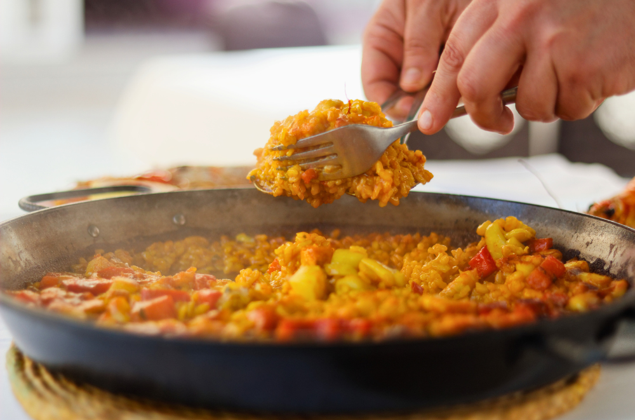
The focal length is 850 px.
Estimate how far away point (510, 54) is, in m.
0.466
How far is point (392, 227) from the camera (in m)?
0.586
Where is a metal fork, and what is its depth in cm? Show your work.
Pixel: (354, 146)
Endpoints: (279, 167), (514, 98)
Size in the image = sqrt((514 - 279)^2 + (167 - 98)^2) = 245 px
Actual size: about 14.1 cm
Depth = focal length * actual size / size in the image = 850 * 14.1 / 245 = 48.9 cm
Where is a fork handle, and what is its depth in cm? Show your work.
Pixel: (457, 112)
Endpoints: (392, 136), (517, 93)
Size in the image = sqrt((517 - 392)^2 + (136 - 93)^2) = 132 px
Actual size: about 7.8 cm
Depth = focal length * actual size / size in the image = 850 * 7.8 / 132 = 50.2 cm
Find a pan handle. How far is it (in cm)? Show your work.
Pixel: (75, 194)
Endpoints: (18, 203), (151, 189)
Size in the image = sqrt((151 - 18)^2 + (203 - 189)^2) = 134 px
Actual size: about 9.2 cm
Depth = focal length * actual size / size in the image = 850 * 9.2 / 134 = 58.4 cm
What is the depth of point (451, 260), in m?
0.516
